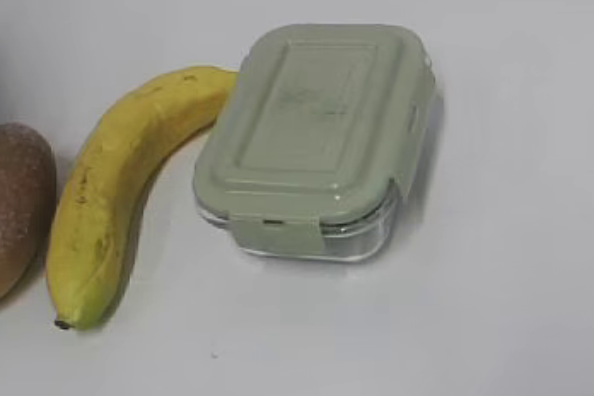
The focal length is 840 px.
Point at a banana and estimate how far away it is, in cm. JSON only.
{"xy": [156, 118], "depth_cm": 48.7}
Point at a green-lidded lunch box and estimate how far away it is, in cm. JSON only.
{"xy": [311, 152], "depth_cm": 40.9}
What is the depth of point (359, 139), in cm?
40.8
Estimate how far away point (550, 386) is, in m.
0.383
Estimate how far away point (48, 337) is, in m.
0.444
